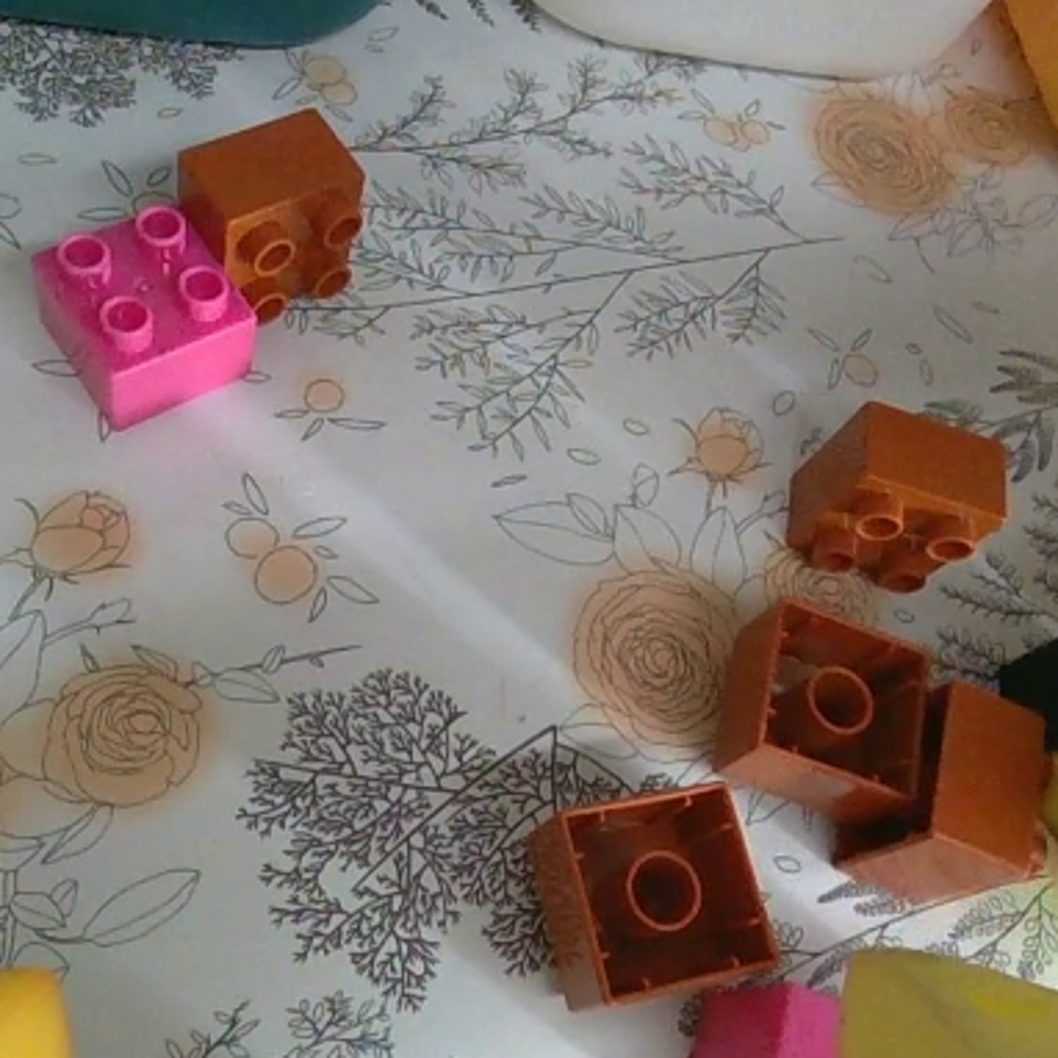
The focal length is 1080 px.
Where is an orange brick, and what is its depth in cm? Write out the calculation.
Location: (272, 189)
Edges: (247, 131), (317, 297)
Apparent size = √((317 - 247)² + (297 - 131)²) = 180 px
Real size ≈ 3.5 cm
Distance from the camera = focal length × real size / apparent size = 1080 × 3.5 / 180 = 21.0 cm
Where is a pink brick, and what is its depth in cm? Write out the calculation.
Location: (137, 300)
Edges: (104, 229), (188, 397)
Apparent size = √((188 - 104)² + (397 - 229)²) = 188 px
Real size ≈ 3.5 cm
Distance from the camera = focal length × real size / apparent size = 1080 × 3.5 / 188 = 20.1 cm
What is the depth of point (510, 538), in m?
0.223
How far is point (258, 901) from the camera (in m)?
0.185
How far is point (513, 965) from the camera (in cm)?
18.9
